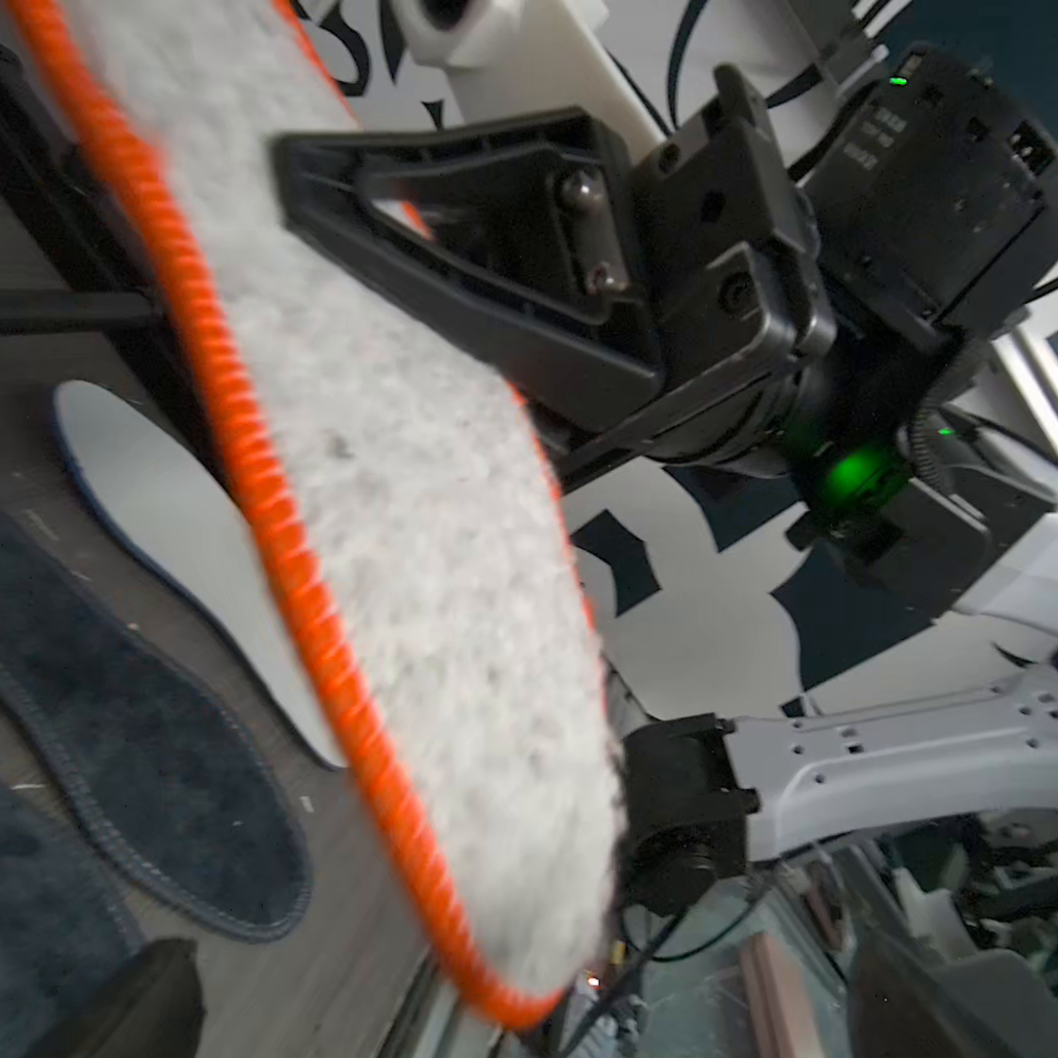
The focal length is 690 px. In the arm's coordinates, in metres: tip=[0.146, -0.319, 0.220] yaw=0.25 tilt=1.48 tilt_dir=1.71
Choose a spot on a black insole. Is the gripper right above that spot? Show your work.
Black insole: pixel (154, 762)
Going straight down, the gripper lands at: (480, 994)
Gap right in the image: about -0.005 m
Gap up in the image: about 0.147 m
Image right, in the arm's axes = (cos(yaw), sin(yaw)) = (cos(0.25), sin(0.25)) = (0.969, 0.247)
Image up, in the arm's axes = (-sin(yaw), cos(yaw)) = (-0.247, 0.969)
Move = gap right * image right + gap up * image up = -0.005 * (0.969, 0.247) + 0.147 * (-0.247, 0.969) = (-0.041, 0.141) m
New position = tip + move = (0.146, -0.319) + (-0.041, 0.141) = (0.105, -0.178) m
Length of the move = sqrt((-0.041)^2 + 0.141^2) = 0.147 m
Lined up (within 0.02 m)? 0.147 >= 0.02, so no
